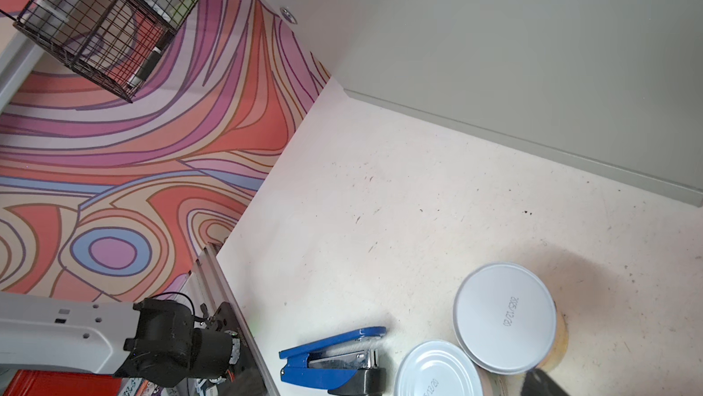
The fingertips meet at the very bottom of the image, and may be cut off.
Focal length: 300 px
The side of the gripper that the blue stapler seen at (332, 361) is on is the left.
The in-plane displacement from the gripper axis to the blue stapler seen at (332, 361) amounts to 2 inches left and 8 inches down.
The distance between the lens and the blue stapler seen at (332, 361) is 13 inches.
